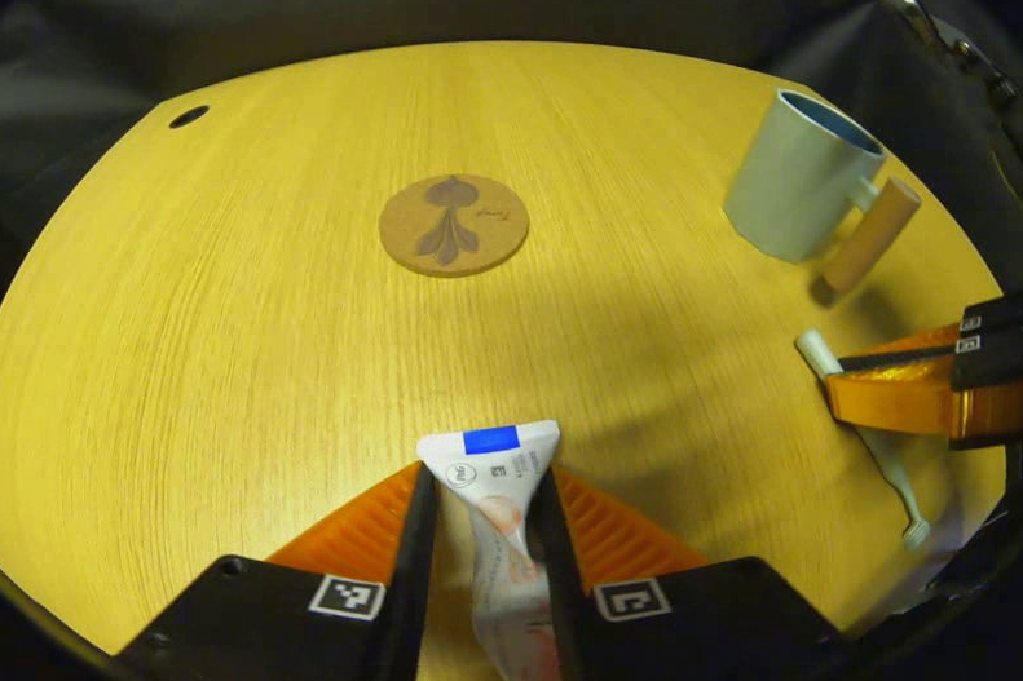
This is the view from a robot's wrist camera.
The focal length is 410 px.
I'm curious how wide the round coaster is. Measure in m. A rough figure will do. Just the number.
0.07
